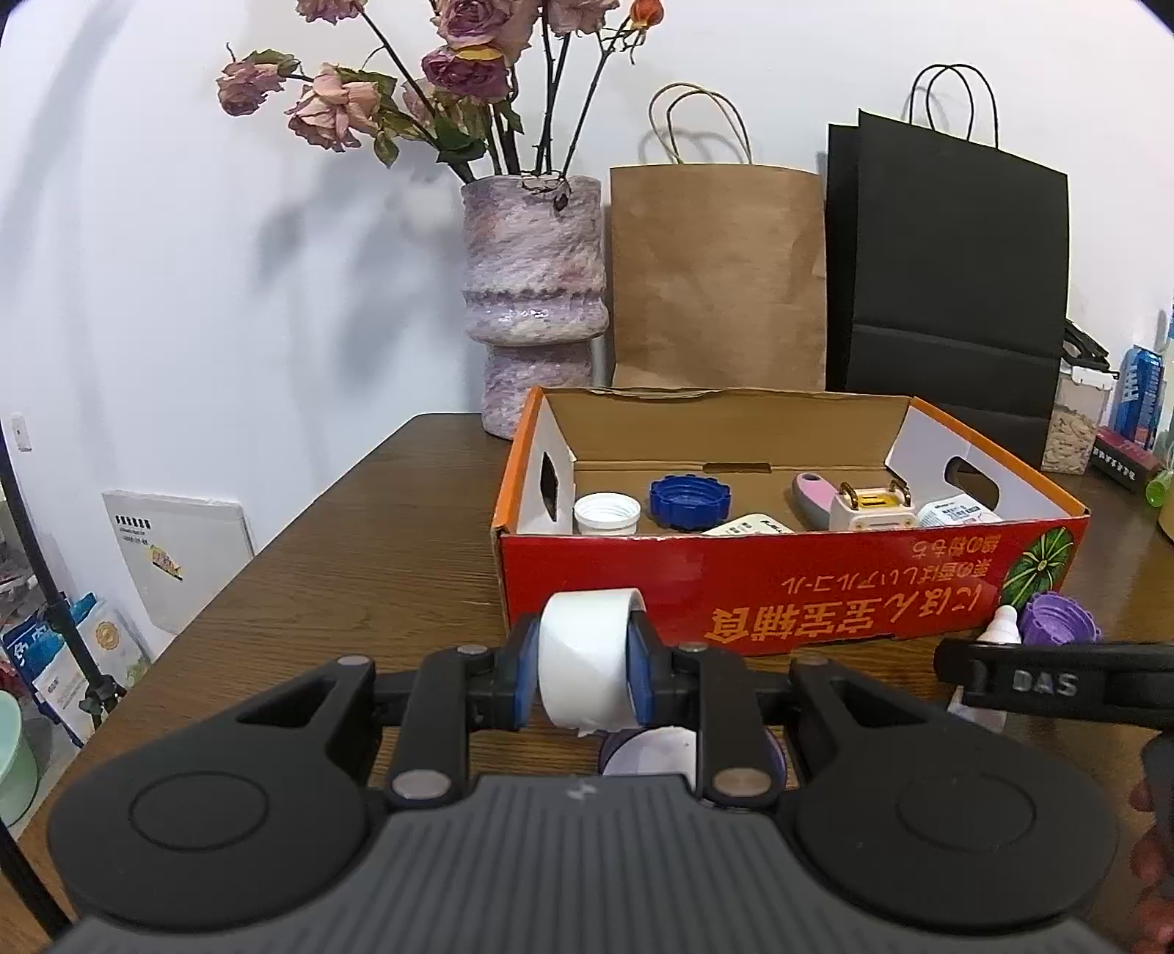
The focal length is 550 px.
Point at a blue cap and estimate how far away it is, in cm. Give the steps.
Position in the image: (691, 500)
Edges: (649, 503), (730, 503)
Span in pixels = 730 - 649 = 81 px
True span ≈ 5.4 cm
Depth = focal length × true span / span in pixels = 550 × 5.4 / 81 = 36.7 cm
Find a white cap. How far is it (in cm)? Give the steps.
Position in the image: (607, 512)
Edges: (573, 514), (640, 514)
Span in pixels = 640 - 573 = 67 px
True span ≈ 4.2 cm
Depth = focal length × true span / span in pixels = 550 × 4.2 / 67 = 34.5 cm
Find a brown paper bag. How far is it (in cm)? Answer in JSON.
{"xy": [716, 278], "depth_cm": 47.0}
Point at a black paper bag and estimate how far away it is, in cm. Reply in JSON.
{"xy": [947, 278], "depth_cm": 39.3}
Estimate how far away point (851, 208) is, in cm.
40.0
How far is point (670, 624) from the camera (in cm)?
23.2
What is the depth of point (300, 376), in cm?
63.6
